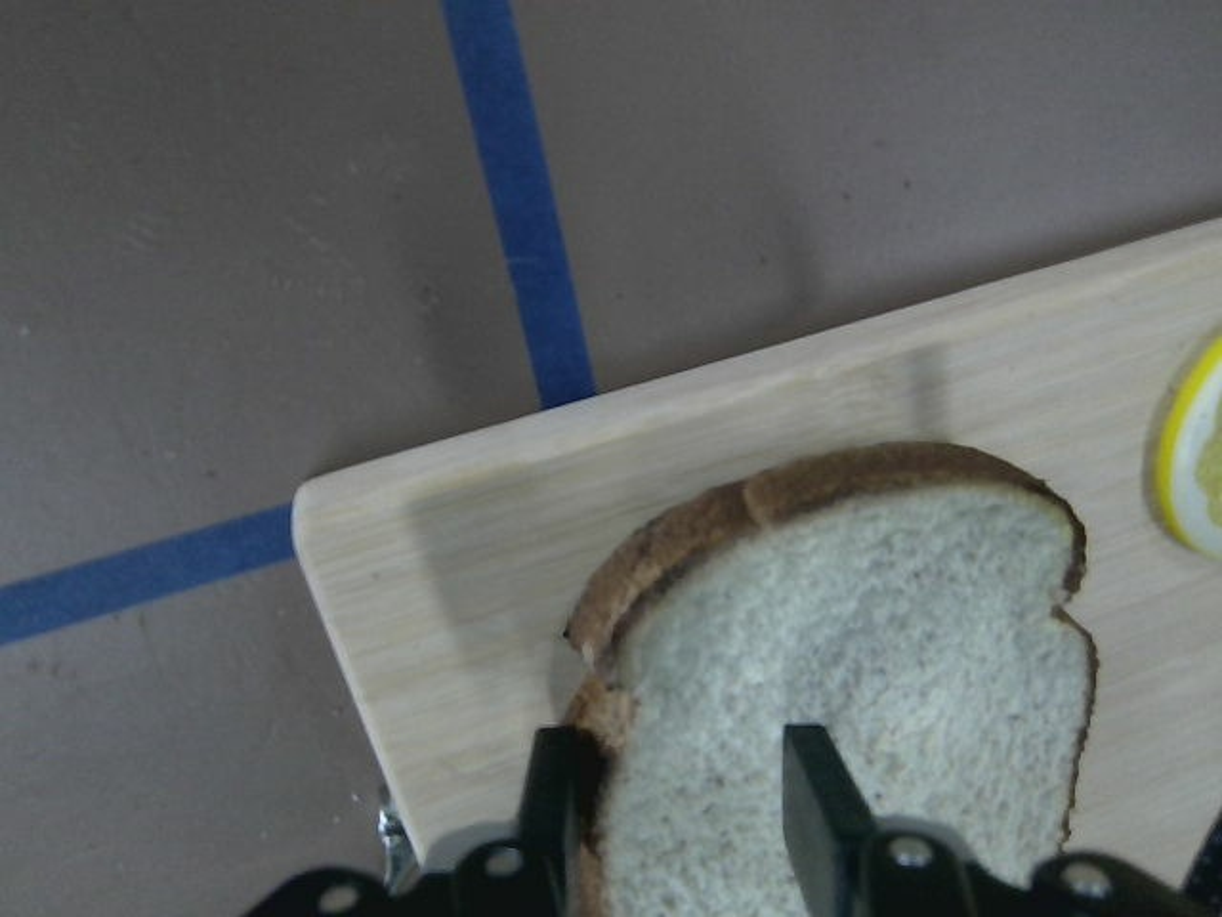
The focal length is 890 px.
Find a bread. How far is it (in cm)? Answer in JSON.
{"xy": [871, 593], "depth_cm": 15.1}
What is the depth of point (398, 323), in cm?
14.1
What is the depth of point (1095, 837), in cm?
21.2
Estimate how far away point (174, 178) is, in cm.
12.5
